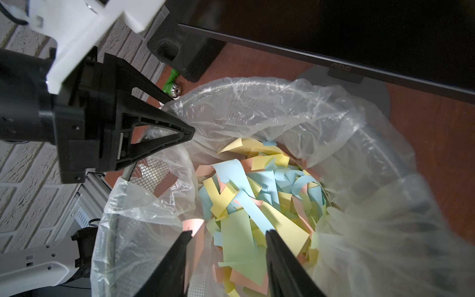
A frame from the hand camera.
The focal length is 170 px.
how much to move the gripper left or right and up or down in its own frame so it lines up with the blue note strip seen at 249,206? right by 2.7 centimeters, down by 8.8 centimeters
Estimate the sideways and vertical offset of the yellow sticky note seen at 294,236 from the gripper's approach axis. right by 8.2 centimeters, down by 10.6 centimeters
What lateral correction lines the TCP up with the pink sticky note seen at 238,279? right by 1.1 centimeters
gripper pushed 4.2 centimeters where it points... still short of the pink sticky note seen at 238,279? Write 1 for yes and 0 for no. 1
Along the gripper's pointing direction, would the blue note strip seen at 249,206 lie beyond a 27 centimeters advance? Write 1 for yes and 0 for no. 0
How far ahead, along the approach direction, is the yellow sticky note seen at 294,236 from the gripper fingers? 8.1 centimeters
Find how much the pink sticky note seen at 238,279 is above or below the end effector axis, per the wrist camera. down by 16.0 centimeters
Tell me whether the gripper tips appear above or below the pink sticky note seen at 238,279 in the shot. above
